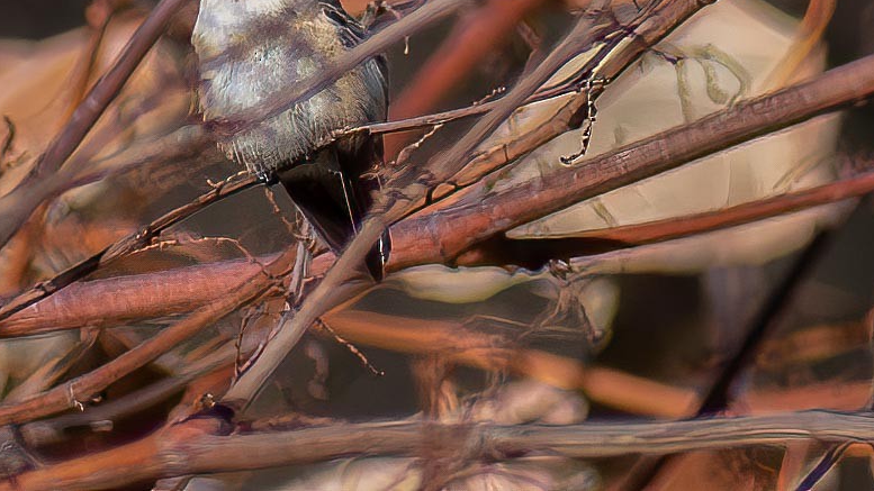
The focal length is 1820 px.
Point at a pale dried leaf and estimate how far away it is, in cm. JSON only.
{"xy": [709, 182], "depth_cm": 35.4}
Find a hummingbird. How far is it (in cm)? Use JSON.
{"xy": [279, 56], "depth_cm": 29.0}
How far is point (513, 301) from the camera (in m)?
0.345
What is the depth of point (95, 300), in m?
0.277
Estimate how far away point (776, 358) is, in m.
0.342
